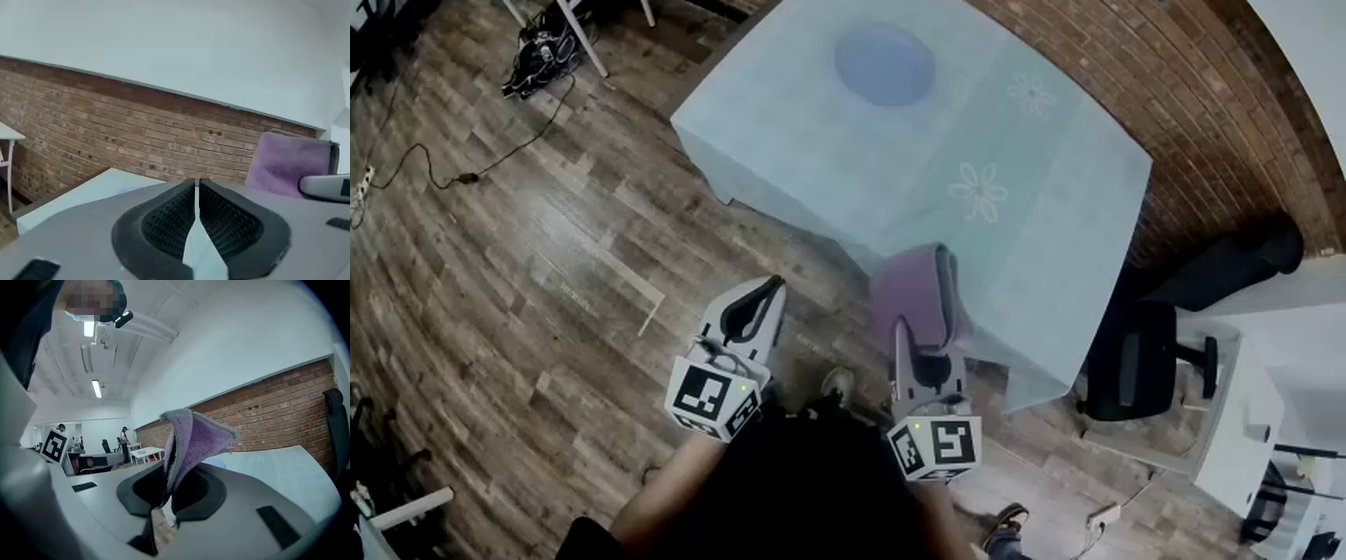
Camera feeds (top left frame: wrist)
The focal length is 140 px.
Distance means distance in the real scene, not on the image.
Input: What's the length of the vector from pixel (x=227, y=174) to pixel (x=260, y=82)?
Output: 78.6 cm
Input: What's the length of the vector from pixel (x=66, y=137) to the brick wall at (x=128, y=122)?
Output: 57.3 cm
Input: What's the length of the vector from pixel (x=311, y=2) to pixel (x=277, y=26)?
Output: 93.1 cm
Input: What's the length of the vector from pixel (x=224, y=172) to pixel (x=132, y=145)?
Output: 74.2 cm
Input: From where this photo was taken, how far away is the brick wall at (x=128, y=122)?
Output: 110.6 cm
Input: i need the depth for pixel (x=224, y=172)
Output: 112.3 cm
